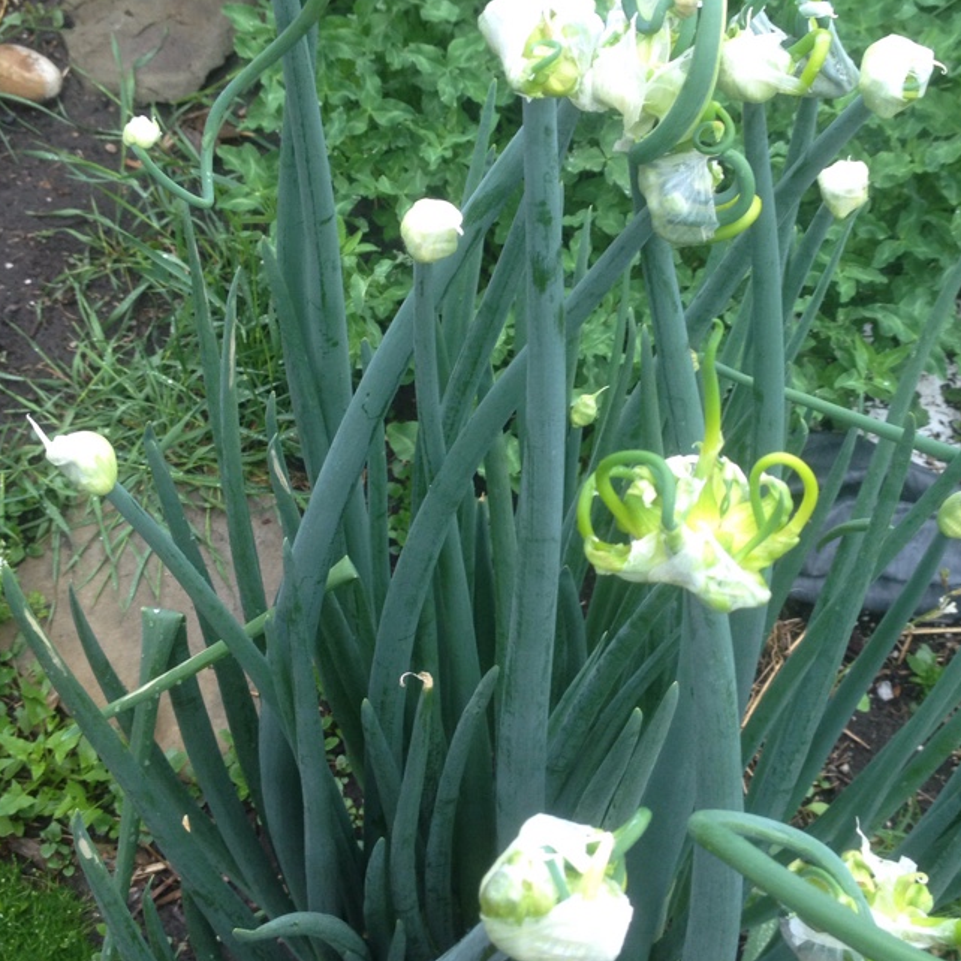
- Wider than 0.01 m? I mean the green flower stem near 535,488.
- yes
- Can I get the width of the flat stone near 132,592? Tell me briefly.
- About 0.27 m, judging by the image.
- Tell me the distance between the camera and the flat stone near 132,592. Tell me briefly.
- Approximately 2.02 m.
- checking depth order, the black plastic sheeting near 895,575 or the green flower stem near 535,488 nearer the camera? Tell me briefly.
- The green flower stem, I think.
